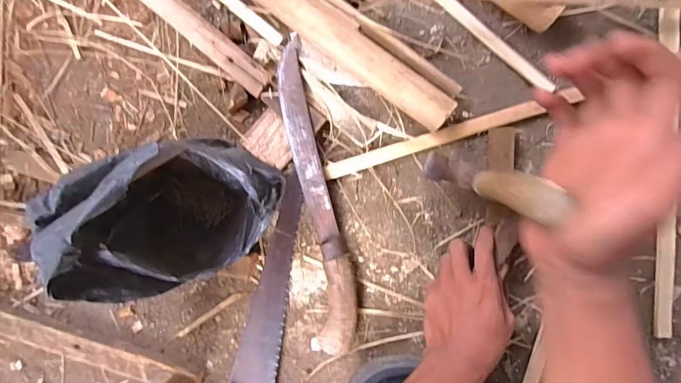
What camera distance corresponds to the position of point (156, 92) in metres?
0.536

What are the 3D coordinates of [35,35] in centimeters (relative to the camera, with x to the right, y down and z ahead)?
(-38.1, -19.5, 53.8)

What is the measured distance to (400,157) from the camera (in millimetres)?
515

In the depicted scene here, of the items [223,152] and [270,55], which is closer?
[223,152]

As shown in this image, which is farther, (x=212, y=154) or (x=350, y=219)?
(x=350, y=219)

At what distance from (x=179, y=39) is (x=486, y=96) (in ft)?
1.226

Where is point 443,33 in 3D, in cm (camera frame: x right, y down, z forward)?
(11.8, -18.2, 49.5)

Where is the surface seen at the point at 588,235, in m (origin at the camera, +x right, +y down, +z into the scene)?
(0.139, 0.025, 0.241)

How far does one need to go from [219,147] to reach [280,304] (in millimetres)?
212

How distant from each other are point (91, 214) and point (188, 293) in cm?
21.1

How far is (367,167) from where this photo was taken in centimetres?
51.4

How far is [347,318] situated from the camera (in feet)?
1.656

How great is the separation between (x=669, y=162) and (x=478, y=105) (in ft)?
0.982

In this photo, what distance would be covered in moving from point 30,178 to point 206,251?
10.45 inches

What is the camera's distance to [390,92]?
47.7 cm

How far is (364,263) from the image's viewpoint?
527 millimetres

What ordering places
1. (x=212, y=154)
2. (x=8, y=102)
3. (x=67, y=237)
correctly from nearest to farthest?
(x=67, y=237), (x=212, y=154), (x=8, y=102)

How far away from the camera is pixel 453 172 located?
43.9 cm

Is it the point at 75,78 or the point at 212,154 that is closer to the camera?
the point at 212,154

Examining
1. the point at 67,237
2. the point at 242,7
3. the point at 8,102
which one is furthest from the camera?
the point at 8,102

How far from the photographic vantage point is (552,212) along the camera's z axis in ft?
0.821

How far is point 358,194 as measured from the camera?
1.709 ft

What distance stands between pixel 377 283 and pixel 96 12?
1.570 feet
